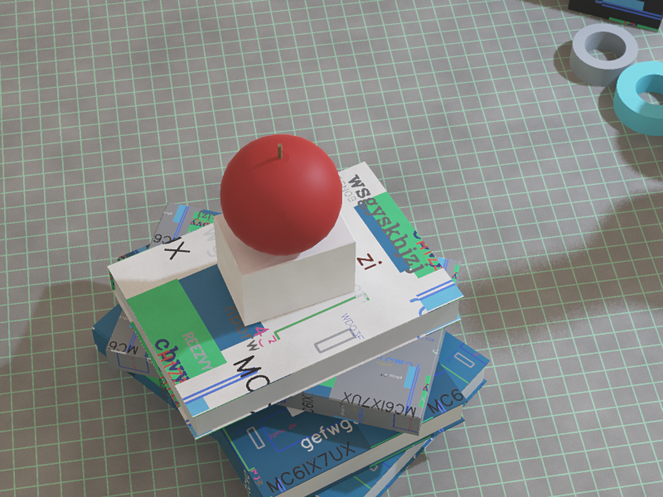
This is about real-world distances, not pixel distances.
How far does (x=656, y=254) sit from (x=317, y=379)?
290mm

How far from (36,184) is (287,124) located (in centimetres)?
19.1

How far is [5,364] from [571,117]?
456 mm

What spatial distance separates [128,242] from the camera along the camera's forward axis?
3.509 ft

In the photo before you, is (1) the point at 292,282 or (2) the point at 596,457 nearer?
(1) the point at 292,282

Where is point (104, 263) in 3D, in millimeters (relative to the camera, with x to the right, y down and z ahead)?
(-158, 11, 1058)

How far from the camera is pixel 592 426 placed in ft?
3.210

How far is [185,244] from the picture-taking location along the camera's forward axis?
948mm

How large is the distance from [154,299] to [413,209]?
0.798 ft

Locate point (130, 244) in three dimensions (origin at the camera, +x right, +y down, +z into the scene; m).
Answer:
(-0.141, -0.003, 1.068)

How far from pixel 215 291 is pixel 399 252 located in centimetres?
11.8

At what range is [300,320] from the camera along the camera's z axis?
91.3cm

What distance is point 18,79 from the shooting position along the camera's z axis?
116.7cm

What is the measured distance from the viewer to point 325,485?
36.24 inches

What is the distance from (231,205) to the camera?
2.773 ft

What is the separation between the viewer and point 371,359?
0.925m

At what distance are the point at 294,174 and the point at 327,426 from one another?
0.565 ft

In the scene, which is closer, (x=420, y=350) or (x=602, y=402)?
(x=420, y=350)

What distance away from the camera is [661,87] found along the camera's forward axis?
45.49 inches

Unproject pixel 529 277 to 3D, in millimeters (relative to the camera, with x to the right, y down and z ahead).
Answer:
(137, 20, 1052)

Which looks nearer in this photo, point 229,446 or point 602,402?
point 229,446
